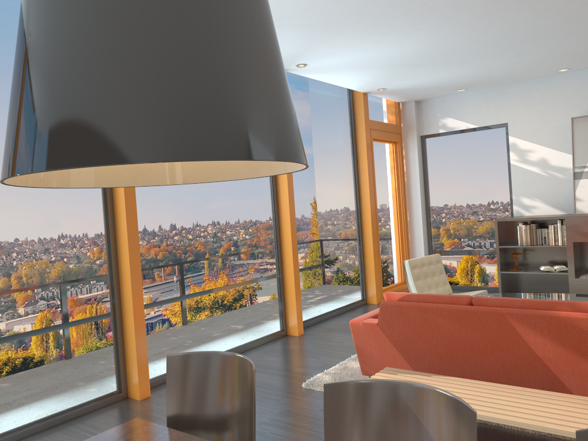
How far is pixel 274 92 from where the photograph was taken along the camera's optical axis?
0.87 m

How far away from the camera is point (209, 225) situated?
17.2 feet

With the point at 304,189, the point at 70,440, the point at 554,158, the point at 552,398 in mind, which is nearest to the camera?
the point at 552,398

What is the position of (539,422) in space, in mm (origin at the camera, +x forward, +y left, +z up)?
(2567, -1237, -1040)

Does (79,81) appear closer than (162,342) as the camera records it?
Yes

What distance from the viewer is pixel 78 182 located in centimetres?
115

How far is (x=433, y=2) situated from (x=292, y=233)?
9.58 feet

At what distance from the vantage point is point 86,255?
4.15 meters

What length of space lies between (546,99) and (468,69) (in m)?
1.60

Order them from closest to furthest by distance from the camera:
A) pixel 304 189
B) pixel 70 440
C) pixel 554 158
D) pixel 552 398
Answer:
pixel 552 398, pixel 70 440, pixel 304 189, pixel 554 158

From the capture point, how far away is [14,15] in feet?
12.4

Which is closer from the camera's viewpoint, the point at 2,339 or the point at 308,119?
the point at 2,339

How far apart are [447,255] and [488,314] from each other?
210 inches

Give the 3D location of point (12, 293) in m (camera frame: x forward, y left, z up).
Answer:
(3.68, 2.04, -0.56)

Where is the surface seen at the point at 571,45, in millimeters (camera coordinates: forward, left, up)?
(5792, -3152, 1945)

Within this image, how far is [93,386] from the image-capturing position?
163 inches

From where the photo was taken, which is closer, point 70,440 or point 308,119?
point 70,440

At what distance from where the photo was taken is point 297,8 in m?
4.18

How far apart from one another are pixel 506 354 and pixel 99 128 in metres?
3.14

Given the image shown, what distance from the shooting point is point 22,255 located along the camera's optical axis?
3.75 metres

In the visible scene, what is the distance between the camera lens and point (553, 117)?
731 centimetres

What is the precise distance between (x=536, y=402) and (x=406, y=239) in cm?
574

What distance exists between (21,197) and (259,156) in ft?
11.6
